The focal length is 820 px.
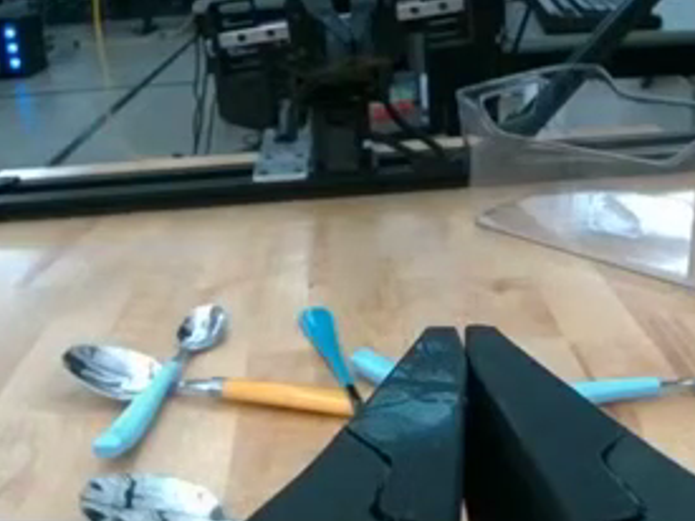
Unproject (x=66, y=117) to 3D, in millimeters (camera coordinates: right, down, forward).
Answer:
(-1289, -661, 3802)

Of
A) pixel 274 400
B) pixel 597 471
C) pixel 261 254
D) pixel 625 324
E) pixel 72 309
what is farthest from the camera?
pixel 261 254

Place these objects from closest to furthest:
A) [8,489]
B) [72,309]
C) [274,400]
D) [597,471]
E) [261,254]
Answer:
[597,471] < [8,489] < [274,400] < [72,309] < [261,254]

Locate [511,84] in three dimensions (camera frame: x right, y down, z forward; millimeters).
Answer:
(146, -156, 717)

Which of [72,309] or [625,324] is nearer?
[625,324]

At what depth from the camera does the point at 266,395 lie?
0.442 meters

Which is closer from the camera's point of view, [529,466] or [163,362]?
[529,466]

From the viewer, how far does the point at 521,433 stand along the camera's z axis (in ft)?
0.251

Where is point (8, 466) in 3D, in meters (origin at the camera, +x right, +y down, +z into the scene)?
(-0.167, 0.102, 0.415)

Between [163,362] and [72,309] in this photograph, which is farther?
[72,309]

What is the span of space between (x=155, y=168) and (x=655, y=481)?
0.809m

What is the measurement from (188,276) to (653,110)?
433 mm

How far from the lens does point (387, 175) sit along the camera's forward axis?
2.466ft

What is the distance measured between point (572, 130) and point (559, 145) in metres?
0.221

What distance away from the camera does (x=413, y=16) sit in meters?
0.572

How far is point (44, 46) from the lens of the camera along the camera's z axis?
176.98 inches

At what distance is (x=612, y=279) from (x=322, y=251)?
21.8 centimetres

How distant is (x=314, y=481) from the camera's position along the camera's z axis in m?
0.067

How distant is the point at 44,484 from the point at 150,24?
161.90 inches

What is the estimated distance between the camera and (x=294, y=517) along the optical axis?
61 millimetres

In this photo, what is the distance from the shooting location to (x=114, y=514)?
1.141 feet

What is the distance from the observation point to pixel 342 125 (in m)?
0.756

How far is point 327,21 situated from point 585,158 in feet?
0.659
